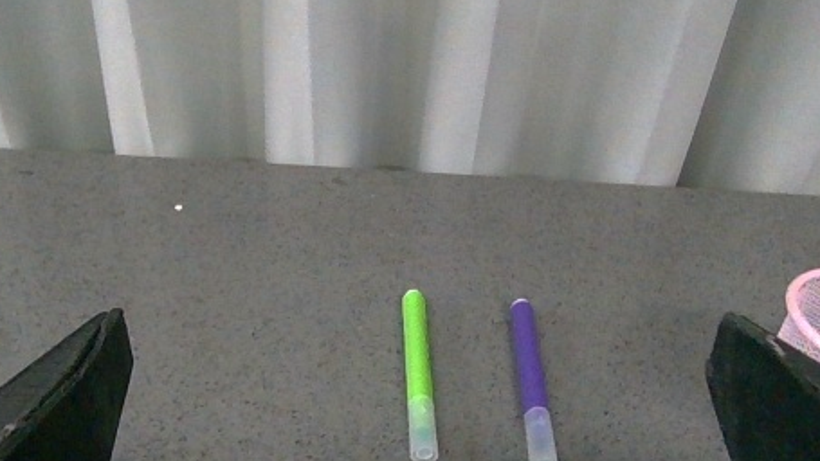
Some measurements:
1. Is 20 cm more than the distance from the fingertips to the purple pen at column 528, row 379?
Nope.
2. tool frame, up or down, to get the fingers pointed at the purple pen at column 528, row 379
Down.
